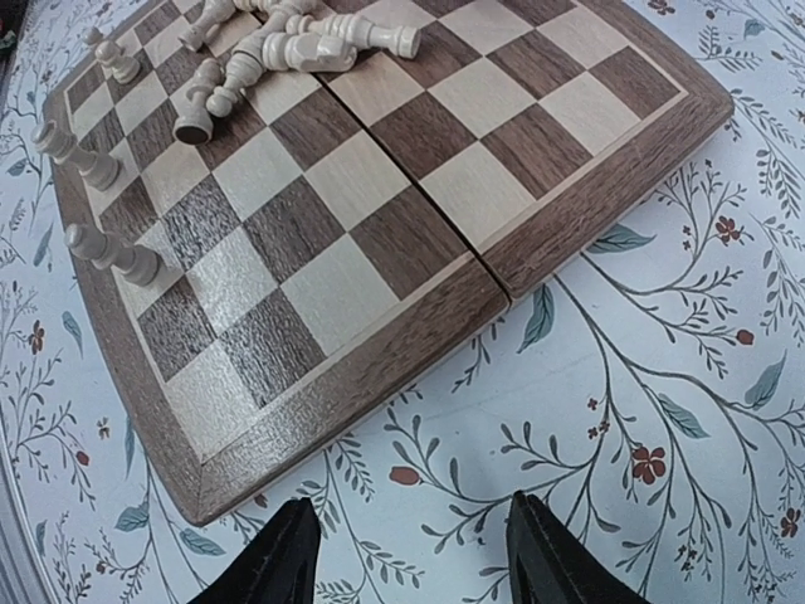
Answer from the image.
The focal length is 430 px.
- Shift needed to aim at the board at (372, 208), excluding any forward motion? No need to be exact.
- left 12 mm; up 54 mm
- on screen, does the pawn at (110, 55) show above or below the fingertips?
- above
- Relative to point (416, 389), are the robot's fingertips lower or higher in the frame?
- lower
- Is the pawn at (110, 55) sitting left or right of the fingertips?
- left
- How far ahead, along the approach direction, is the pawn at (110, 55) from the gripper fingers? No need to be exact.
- 139 mm
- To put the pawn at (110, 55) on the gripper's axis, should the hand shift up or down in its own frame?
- up
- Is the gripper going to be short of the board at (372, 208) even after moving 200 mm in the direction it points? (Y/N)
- N
